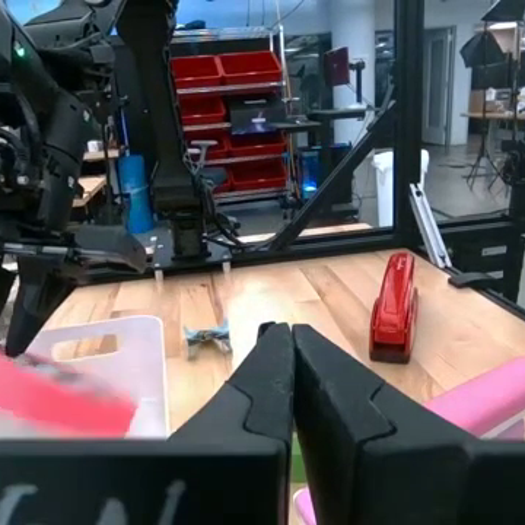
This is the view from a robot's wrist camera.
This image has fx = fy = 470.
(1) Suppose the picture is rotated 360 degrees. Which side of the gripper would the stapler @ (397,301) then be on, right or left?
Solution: right
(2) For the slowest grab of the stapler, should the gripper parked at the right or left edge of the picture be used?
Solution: left
